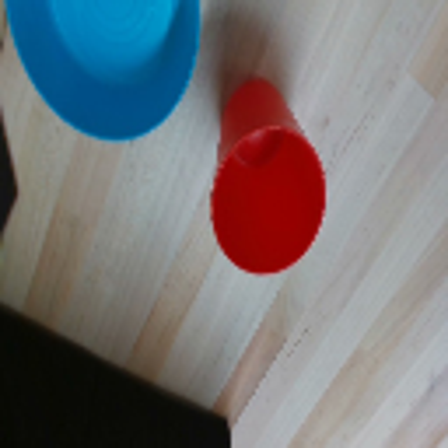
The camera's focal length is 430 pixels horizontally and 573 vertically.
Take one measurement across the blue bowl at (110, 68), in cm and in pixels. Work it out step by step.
Real size ≈ 10.3 cm
Edges: (29, 70), (190, 70)
Size in the image = 190 - 29 = 161 px
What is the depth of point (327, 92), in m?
0.33
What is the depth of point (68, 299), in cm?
40.1
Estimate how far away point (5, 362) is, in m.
0.38
